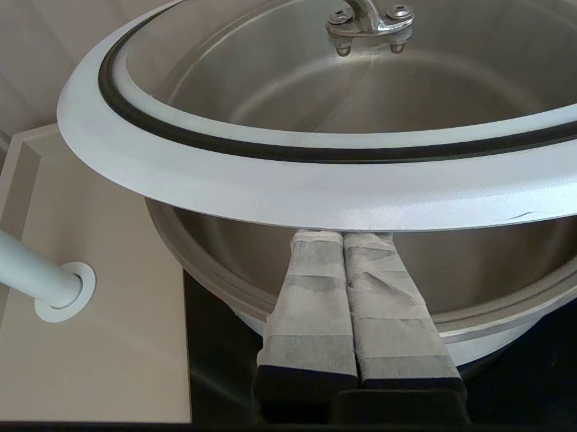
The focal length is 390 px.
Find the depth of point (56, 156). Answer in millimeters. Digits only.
478
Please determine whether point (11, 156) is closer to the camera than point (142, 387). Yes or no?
No
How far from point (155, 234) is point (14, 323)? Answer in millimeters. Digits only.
142
